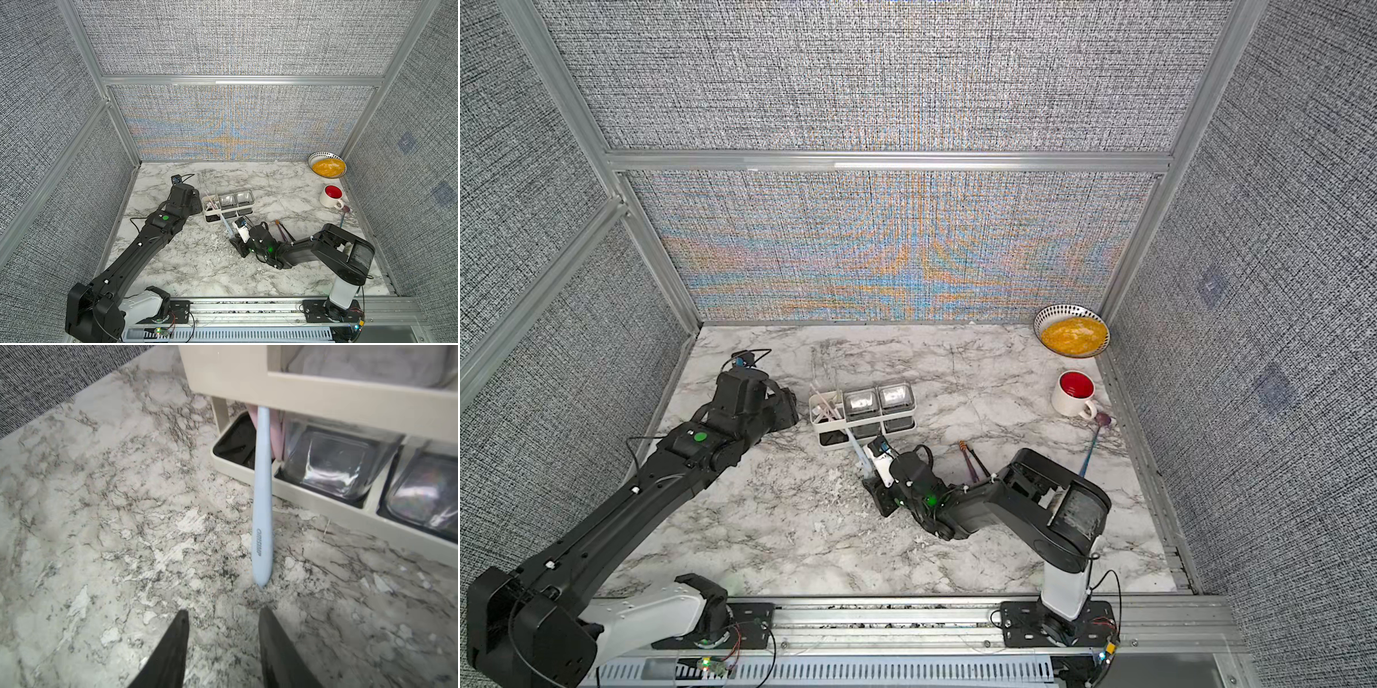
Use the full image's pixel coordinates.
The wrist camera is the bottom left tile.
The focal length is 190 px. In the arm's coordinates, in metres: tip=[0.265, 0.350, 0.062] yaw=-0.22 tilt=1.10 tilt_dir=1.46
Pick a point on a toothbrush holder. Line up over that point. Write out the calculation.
Toothbrush holder: at (342, 395)
Spot straight below the gripper: (238, 632)
Error right in the image ≈ 0.064 m
Error up in the image ≈ 0.076 m
Image right, in the arm's axes = (cos(yaw), sin(yaw)) = (cos(-0.22), sin(-0.22)) = (0.976, -0.218)
Image up, in the arm's axes = (-sin(yaw), cos(yaw)) = (0.218, 0.976)
Move = error right × image right + error up × image up = 0.064 × (0.976, -0.218) + 0.076 × (0.218, 0.976) = (0.079, 0.060) m
New position = tip + move = (0.265, 0.350) + (0.079, 0.060) = (0.344, 0.410) m
Length of the move = √(0.079² + 0.060²) = 0.099 m
Lined up to begin with (within 0.02 m)? 0.099 ≥ 0.02, so no
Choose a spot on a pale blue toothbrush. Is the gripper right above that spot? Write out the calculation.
Pale blue toothbrush: at (262, 511)
Spot straight below the gripper: (238, 632)
Error right in the image ≈ 0.024 m
Error up in the image ≈ 0.060 m
Image right, in the arm's axes = (cos(yaw), sin(yaw)) = (cos(-0.22), sin(-0.22)) = (0.976, -0.218)
Image up, in the arm's axes = (-sin(yaw), cos(yaw)) = (0.218, 0.976)
Move = error right × image right + error up × image up = 0.024 × (0.976, -0.218) + 0.060 × (0.218, 0.976) = (0.037, 0.053) m
New position = tip + move = (0.265, 0.350) + (0.037, 0.053) = (0.302, 0.403) m
Length of the move = √(0.037² + 0.053²) = 0.065 m
Lined up (within 0.02 m)? 0.065 ≥ 0.02, so no
